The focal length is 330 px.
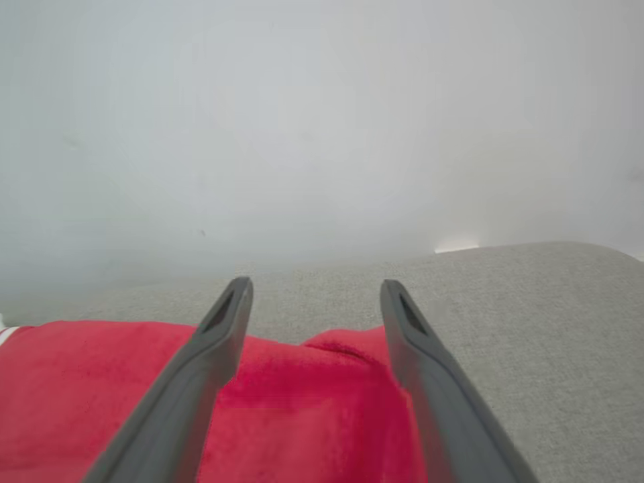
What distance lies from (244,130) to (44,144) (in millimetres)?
284

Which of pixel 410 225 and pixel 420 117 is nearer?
pixel 420 117

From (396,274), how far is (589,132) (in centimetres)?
40.5

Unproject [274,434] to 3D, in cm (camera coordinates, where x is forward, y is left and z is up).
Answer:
(18.8, 2.7, -11.1)

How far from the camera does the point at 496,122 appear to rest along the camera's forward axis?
0.46 metres

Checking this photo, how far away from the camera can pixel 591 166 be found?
51.4 centimetres

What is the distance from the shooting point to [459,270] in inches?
12.88

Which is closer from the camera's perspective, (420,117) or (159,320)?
(159,320)

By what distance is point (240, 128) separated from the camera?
1.484 feet

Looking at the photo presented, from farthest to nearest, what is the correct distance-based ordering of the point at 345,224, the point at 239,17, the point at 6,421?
the point at 345,224 → the point at 239,17 → the point at 6,421

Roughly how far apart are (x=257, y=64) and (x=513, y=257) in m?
0.37

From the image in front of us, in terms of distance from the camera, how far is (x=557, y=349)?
0.790 ft

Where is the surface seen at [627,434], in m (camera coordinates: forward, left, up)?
(0.189, -0.182, -0.115)

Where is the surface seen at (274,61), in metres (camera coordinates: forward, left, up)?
(0.403, 0.059, 0.222)

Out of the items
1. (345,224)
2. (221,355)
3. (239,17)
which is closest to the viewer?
(221,355)

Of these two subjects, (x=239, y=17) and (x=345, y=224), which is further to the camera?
(x=345, y=224)

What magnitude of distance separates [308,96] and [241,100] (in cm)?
8.9

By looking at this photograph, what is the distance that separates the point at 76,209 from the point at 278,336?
45.8 cm

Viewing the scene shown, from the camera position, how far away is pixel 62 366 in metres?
0.23

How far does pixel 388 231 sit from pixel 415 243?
0.06 meters

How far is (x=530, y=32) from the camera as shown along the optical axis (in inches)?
15.50

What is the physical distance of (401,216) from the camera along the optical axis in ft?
1.84

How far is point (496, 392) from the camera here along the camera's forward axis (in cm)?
21.5
